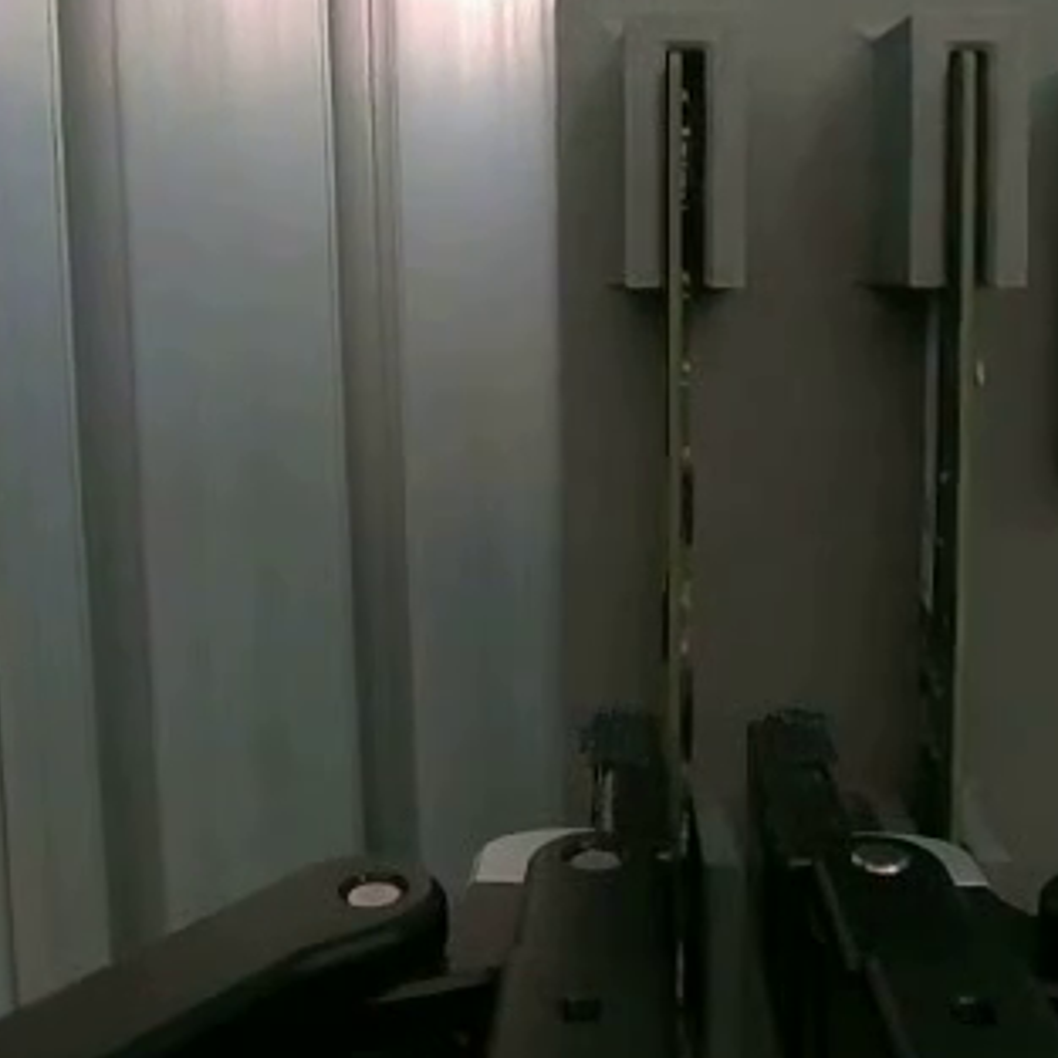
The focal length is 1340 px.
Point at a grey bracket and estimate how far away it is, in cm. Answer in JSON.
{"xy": [657, 42], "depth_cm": 16.7}
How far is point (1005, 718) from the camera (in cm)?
19.5
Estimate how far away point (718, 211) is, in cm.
16.7
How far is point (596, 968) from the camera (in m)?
0.090
